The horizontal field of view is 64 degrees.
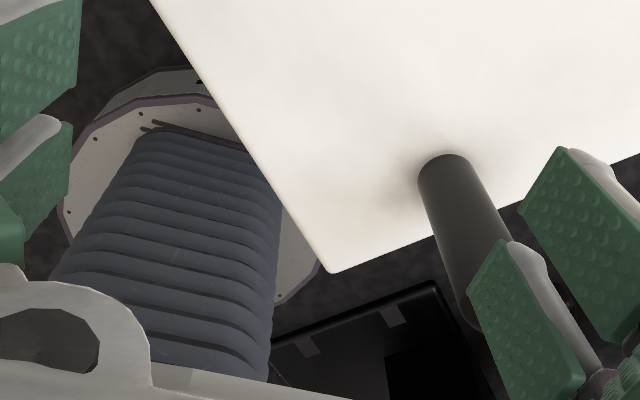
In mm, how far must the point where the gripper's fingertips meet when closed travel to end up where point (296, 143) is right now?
236

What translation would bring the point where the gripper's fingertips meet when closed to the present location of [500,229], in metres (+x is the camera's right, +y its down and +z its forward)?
(0.105, 0.025, 0.162)

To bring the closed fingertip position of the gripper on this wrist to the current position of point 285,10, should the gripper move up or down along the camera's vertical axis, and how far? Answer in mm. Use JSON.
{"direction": "up", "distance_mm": 108}

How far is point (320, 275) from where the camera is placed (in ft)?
5.052

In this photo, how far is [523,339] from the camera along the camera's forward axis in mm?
120

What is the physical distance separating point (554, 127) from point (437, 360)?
133.0 cm

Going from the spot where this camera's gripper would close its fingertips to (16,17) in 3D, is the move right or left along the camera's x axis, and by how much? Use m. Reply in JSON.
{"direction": "left", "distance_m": 0.048}

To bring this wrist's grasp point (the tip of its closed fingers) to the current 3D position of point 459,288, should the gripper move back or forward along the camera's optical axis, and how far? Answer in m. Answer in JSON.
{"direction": "forward", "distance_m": 0.142}

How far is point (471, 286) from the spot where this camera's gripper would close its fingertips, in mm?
60

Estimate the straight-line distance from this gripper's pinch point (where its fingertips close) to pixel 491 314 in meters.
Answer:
0.062

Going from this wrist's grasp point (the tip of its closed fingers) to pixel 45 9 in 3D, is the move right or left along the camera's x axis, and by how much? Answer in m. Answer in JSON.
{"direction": "left", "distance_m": 0.047}

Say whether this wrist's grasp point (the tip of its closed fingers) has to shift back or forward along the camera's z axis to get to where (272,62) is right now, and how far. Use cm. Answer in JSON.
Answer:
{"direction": "forward", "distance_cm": 20.2}

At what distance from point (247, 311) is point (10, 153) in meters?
0.587

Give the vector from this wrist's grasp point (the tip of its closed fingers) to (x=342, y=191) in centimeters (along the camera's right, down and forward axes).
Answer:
(2.0, 0.2, 25.5)

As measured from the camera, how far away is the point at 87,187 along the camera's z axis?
3.488 ft

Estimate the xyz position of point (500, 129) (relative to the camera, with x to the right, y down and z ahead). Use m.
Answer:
(0.126, -0.049, 0.359)

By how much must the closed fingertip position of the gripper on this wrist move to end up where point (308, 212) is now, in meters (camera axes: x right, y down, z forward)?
(-0.006, 0.017, 0.265)

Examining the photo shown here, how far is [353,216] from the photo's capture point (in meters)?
0.397

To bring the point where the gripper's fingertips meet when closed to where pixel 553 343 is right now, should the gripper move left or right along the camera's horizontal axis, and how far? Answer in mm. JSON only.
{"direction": "right", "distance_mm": 53}

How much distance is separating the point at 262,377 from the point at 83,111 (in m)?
0.890
